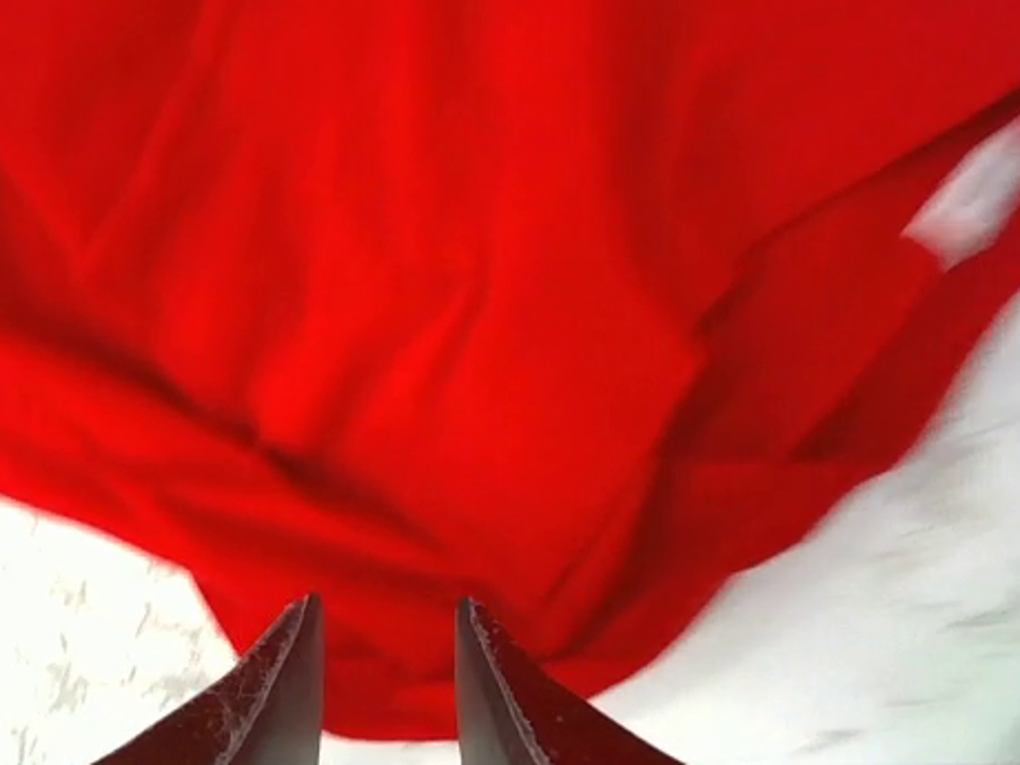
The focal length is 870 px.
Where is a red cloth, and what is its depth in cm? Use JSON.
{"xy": [409, 296], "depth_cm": 24.3}
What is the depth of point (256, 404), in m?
0.251
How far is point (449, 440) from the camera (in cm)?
24.7
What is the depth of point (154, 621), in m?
0.289
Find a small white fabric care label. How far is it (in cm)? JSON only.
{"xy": [970, 209], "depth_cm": 22.2}
